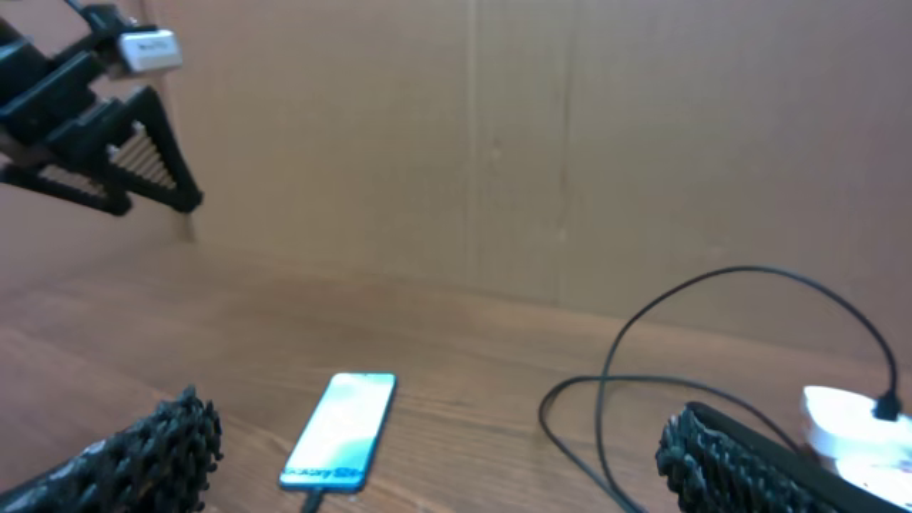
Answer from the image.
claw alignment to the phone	Left 0.111 meters, then down 0.268 meters.
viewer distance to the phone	0.408 meters.
